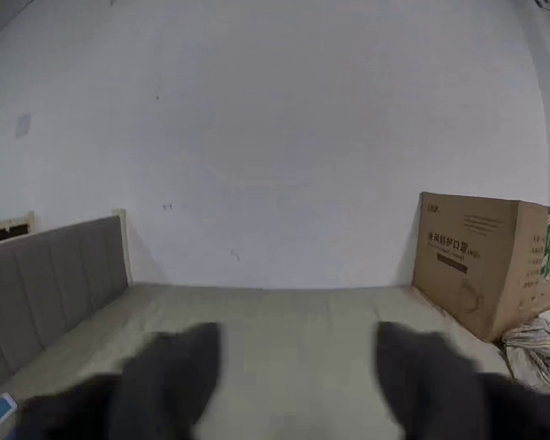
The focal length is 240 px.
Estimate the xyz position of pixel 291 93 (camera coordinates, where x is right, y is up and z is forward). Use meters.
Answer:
(0.064, 0.578, 0.990)

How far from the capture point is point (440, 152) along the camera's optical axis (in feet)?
3.267

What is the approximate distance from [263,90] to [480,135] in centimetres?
122.2

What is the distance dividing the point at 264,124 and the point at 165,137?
480 millimetres

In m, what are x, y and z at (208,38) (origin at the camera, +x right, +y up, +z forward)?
(-0.360, 0.919, 0.959)

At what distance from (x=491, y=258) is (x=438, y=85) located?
94.7 centimetres

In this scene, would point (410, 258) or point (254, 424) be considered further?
point (410, 258)

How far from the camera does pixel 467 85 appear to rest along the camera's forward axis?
0.915 m

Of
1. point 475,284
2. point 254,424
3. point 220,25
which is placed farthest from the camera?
point 220,25

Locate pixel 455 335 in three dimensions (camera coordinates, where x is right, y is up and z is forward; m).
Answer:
(0.614, -0.402, 0.595)

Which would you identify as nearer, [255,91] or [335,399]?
[335,399]

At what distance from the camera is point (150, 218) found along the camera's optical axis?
3.552 feet

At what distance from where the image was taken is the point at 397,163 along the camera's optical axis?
1.016 m

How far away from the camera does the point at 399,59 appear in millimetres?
931

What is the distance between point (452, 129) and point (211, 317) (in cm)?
145.5

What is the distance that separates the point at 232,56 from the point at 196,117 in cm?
34.6

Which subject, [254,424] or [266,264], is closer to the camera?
[254,424]

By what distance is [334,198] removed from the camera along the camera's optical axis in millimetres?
1050

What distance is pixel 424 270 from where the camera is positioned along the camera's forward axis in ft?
3.253

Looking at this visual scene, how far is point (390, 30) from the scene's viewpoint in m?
0.906

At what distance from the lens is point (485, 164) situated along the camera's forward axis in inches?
38.67

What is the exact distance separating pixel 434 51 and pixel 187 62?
132.5cm

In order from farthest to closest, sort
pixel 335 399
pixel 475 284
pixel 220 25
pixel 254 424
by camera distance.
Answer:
1. pixel 220 25
2. pixel 475 284
3. pixel 335 399
4. pixel 254 424
